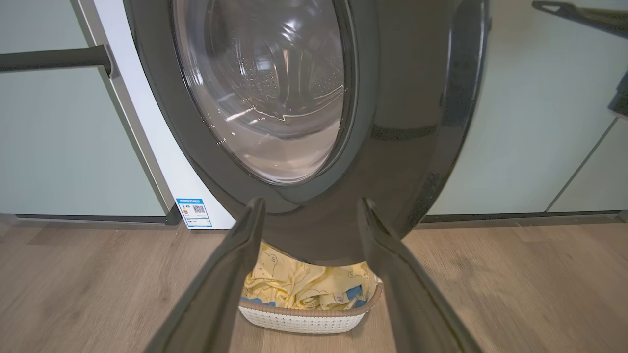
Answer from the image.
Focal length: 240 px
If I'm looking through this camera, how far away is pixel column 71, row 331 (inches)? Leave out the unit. 19.4
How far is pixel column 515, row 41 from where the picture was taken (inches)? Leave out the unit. 15.6
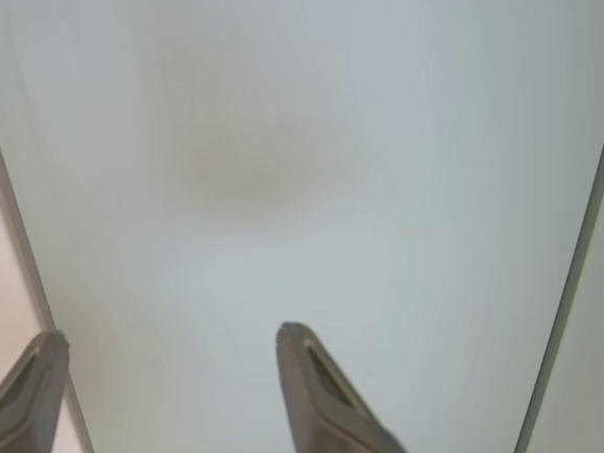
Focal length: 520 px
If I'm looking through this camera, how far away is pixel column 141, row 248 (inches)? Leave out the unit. 14.6
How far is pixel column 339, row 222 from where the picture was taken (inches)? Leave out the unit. 15.6
